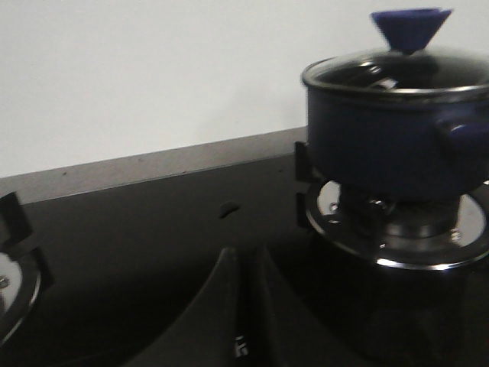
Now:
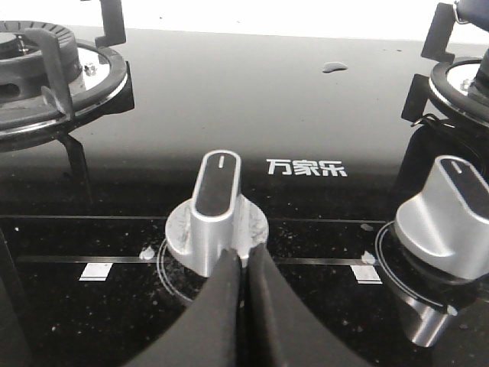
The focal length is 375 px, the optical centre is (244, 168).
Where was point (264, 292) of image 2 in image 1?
on the gripper
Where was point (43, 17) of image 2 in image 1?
out of view
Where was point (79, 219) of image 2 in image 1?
out of view
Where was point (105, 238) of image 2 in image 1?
out of view
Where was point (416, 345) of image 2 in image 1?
out of view
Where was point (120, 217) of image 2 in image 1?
out of view
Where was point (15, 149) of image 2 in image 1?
out of view
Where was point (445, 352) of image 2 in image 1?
out of view
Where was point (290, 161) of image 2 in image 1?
hidden
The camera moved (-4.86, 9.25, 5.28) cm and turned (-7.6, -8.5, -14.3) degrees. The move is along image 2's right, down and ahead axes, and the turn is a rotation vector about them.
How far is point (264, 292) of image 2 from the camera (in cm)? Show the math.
In image 1: it moves with the camera, so can't triangulate
Estimated depth ≈ 8.6 cm
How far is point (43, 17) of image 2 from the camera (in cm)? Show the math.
In image 1: out of view, so can't triangulate
Estimated depth ≈ 51.8 cm
